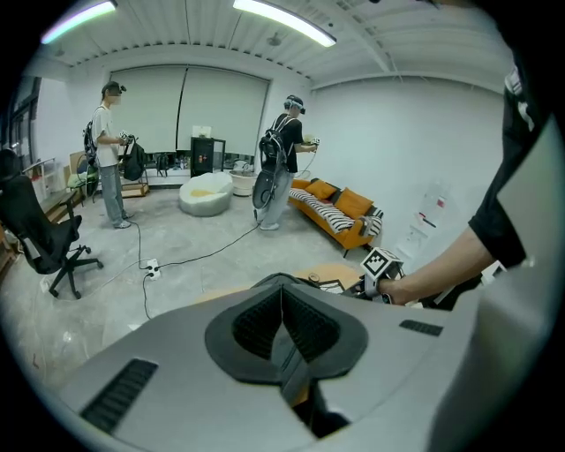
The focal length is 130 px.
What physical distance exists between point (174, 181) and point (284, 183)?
218.3cm

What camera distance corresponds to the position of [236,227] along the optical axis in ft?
5.202

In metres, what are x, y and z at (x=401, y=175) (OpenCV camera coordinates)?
(1.478, -0.593, 1.272)

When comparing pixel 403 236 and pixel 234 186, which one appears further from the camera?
pixel 234 186

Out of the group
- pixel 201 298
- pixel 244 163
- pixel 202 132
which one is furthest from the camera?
pixel 244 163

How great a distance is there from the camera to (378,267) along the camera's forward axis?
0.249m

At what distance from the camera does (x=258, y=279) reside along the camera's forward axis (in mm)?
1041

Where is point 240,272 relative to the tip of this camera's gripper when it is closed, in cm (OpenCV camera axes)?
(-35.5, 36.4, 95.2)

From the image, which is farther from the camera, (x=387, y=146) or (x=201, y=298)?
(x=387, y=146)

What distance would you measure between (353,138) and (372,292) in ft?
7.559

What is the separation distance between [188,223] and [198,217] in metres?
0.172

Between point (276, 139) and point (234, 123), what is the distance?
72.70 inches

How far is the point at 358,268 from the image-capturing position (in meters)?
1.384

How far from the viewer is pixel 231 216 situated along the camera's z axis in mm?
1759

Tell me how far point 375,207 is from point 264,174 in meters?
1.522

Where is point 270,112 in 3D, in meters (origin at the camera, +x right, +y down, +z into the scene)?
(-0.226, -2.250, 2.252)

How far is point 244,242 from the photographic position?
4.548ft

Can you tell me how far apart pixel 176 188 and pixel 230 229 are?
1.725 m

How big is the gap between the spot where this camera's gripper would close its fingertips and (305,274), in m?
0.584

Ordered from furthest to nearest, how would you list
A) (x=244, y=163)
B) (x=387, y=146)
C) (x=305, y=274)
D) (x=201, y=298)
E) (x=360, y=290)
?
(x=244, y=163)
(x=387, y=146)
(x=305, y=274)
(x=201, y=298)
(x=360, y=290)

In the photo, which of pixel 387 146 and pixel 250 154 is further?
pixel 250 154

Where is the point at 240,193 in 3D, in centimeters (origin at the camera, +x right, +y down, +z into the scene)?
(-75.8, -54.0, 236.7)

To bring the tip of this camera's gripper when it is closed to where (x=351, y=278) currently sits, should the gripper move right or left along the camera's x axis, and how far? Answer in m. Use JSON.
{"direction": "right", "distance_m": 0.373}

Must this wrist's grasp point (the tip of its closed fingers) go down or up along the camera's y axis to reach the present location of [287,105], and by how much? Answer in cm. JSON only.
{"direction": "up", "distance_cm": 126.0}

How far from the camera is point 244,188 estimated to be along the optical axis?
2352 mm

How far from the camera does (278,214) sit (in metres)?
1.605

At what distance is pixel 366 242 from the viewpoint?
1.621 m
